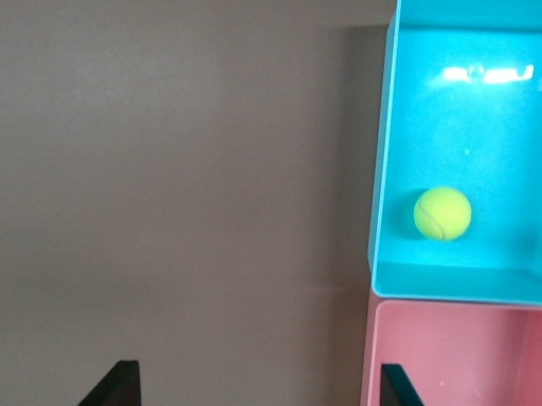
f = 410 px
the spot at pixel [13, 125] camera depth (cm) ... 55
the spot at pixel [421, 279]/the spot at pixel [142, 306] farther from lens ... spot at pixel [142, 306]
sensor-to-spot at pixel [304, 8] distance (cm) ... 50
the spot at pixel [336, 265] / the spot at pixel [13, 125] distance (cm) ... 46
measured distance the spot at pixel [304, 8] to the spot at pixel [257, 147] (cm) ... 17
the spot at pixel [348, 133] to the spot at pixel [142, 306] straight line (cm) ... 37
